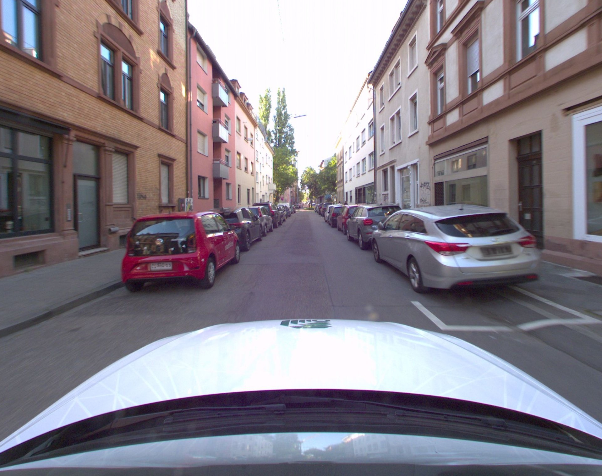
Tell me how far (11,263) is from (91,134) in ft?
13.7

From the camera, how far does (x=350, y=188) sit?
1492 inches

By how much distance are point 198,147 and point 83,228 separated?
974 cm

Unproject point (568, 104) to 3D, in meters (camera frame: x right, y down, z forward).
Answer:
(5.61, -2.76, 6.13)

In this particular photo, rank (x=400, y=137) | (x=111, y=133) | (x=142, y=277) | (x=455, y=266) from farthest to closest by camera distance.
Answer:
1. (x=400, y=137)
2. (x=111, y=133)
3. (x=142, y=277)
4. (x=455, y=266)

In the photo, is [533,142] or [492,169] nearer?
[533,142]

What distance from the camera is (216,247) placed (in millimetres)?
6424

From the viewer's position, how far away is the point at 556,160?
6639 mm

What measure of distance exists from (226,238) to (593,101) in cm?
805

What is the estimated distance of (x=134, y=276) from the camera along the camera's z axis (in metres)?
5.61

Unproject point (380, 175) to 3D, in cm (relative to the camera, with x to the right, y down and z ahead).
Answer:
(591, -469, 2254)

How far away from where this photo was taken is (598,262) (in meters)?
5.87

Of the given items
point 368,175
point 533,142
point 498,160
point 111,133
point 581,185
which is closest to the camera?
point 581,185

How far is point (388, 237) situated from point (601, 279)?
3.84 m

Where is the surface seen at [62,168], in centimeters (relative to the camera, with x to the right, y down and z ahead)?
(-627, -180, 782)

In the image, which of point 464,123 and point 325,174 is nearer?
point 464,123

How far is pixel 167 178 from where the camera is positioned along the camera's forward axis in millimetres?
14251

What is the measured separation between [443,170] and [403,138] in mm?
5313

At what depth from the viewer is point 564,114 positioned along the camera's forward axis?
627cm

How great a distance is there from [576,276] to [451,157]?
22.1ft

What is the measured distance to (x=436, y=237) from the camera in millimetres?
4925

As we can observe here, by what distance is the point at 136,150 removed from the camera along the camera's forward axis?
11.2 meters

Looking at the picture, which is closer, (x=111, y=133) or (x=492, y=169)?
(x=492, y=169)
